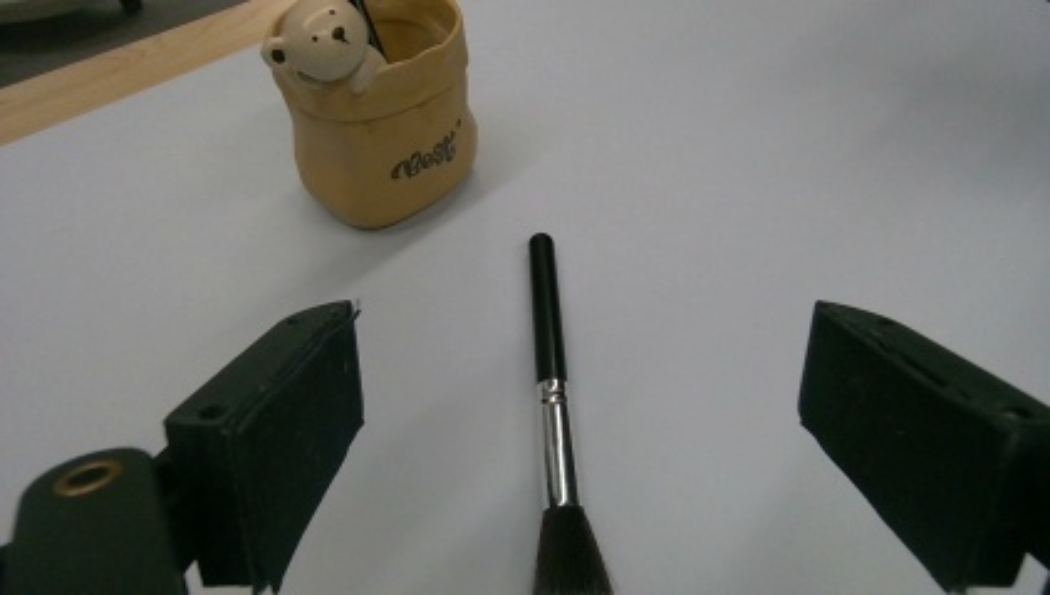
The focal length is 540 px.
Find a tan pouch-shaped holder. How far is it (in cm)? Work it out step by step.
Pixel: (375, 120)
Edge pixels: (293, 120), (466, 100)
Span in pixels = √((466 − 293)² + (120 − 100)²) = 174 px
True span ≈ 7.0 cm
Distance = focal length × true span ÷ span in pixels = 540 × 7.0 ÷ 174 = 21.7 cm
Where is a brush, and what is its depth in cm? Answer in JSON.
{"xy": [553, 412], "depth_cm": 19.4}
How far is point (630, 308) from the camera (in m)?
0.230
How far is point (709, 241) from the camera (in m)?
0.252
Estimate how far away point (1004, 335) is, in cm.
22.6
